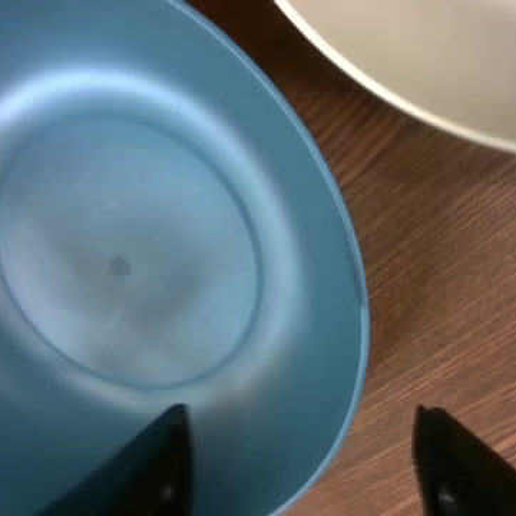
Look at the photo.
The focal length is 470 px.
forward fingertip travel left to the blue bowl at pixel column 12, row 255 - 0.077 meters
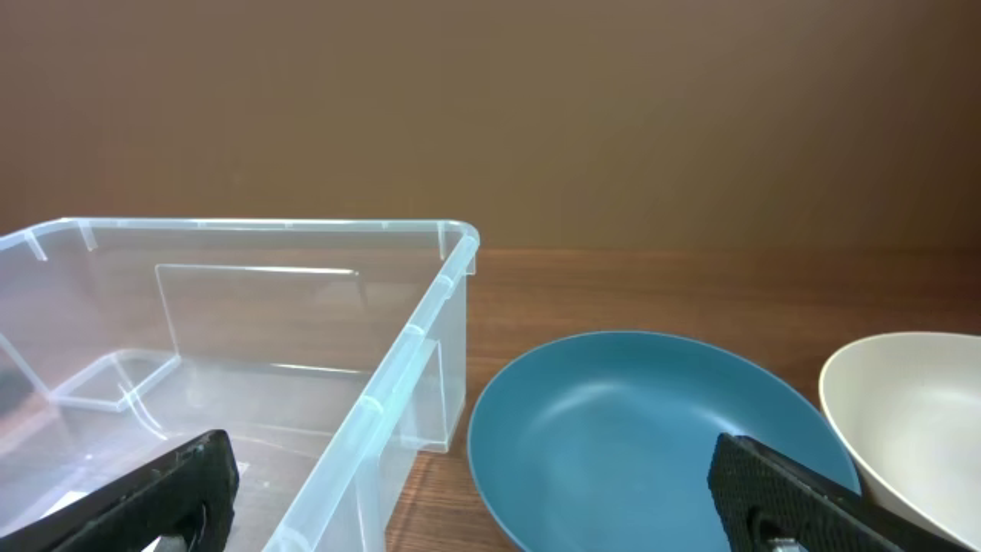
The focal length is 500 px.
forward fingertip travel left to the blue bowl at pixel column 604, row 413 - 0.212 meters
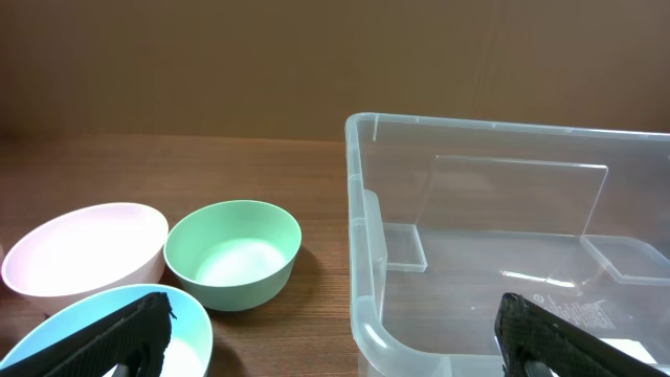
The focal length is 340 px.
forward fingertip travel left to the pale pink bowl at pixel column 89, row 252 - 0.193 meters
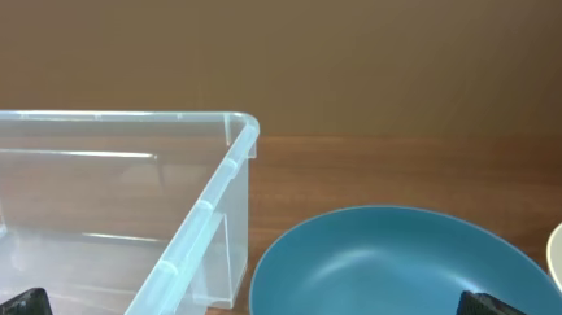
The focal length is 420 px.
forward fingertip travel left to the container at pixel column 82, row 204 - 0.288 meters
